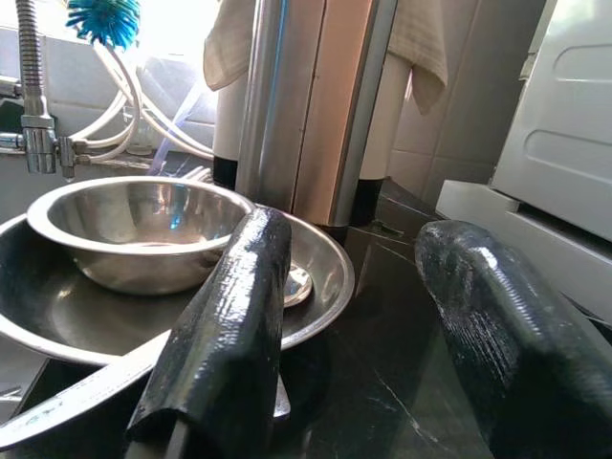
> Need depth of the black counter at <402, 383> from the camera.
Roughly 18 cm.
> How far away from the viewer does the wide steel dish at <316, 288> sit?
I'd say 23 cm.
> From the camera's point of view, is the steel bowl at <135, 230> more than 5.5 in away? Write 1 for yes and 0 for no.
1
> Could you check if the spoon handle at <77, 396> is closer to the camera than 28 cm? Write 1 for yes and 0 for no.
1
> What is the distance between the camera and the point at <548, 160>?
Close to 41 cm.
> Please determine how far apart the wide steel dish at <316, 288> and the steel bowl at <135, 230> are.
That's roughly 12 cm.
